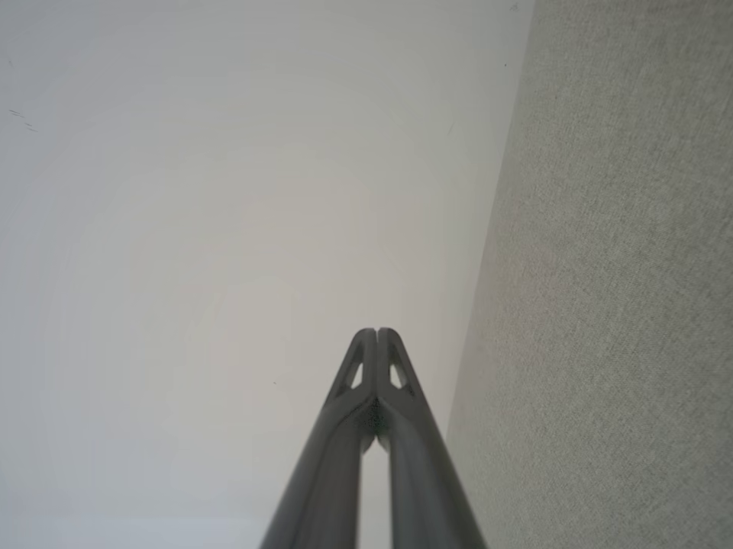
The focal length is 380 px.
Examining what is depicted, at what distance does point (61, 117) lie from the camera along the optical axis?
456mm

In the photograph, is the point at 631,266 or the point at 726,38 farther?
the point at 631,266

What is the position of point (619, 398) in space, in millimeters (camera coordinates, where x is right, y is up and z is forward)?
(123, -60, 180)

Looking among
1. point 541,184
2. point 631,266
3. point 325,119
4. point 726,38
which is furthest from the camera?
point 325,119

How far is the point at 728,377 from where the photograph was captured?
0.13 metres

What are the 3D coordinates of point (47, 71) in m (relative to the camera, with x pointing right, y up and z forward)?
(-0.374, 0.239, 0.433)

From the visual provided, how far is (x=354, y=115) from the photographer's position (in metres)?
0.50

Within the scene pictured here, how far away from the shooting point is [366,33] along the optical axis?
47.0cm

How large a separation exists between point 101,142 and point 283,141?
8.93 inches

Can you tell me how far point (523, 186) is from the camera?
0.30 m

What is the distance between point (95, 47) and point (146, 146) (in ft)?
0.38

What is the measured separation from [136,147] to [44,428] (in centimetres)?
51.8

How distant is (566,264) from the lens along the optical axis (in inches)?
8.90

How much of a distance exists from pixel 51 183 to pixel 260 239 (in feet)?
0.90

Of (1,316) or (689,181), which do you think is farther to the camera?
(1,316)

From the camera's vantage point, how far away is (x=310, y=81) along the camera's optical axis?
0.48 metres

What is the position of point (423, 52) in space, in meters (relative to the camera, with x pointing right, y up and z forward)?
(0.073, 0.285, 0.482)

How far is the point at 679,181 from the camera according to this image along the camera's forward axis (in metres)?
0.15

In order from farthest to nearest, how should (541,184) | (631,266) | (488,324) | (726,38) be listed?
1. (488,324)
2. (541,184)
3. (631,266)
4. (726,38)

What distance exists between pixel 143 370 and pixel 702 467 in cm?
68.8

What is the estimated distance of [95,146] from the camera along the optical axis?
0.47m

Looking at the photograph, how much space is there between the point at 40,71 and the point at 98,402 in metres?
0.50

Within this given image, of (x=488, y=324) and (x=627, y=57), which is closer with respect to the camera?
(x=627, y=57)
